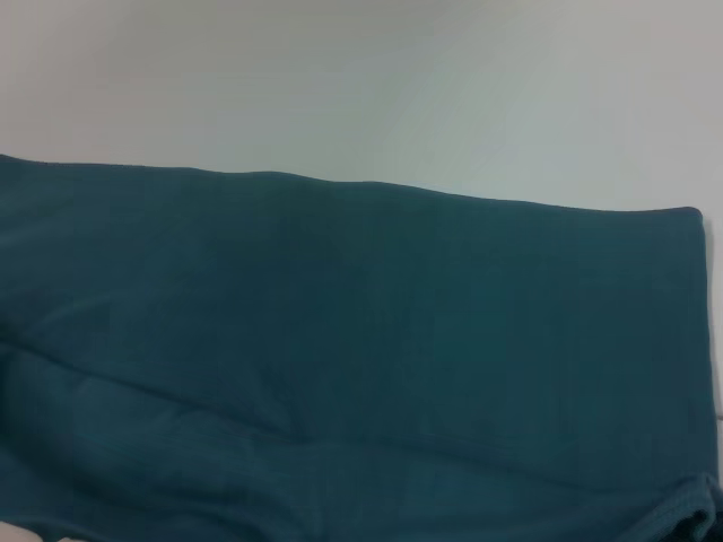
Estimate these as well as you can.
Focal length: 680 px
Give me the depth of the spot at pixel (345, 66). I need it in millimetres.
567 millimetres
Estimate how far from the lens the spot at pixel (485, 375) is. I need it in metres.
0.353 metres
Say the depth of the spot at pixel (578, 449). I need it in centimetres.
32.0 centimetres
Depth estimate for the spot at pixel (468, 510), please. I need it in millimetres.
307 millimetres
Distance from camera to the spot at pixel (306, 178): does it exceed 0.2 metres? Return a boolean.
true
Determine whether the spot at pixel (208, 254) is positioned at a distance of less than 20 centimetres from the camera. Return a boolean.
false
